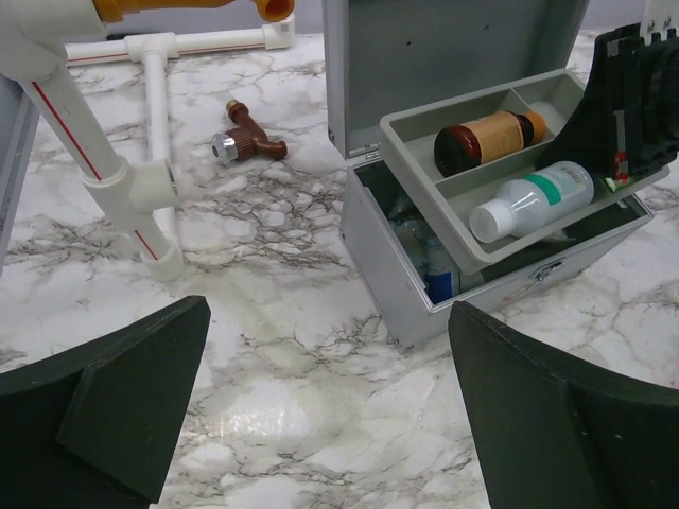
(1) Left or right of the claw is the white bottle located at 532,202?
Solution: right
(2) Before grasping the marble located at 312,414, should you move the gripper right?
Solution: no
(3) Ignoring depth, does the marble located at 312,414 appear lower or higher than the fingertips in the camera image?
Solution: lower
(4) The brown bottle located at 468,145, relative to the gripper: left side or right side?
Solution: right
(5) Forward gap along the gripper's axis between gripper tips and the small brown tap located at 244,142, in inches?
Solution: 14 inches
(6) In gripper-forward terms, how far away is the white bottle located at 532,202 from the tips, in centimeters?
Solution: 14 centimeters
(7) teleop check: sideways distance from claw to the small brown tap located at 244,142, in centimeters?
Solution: 11 centimeters left
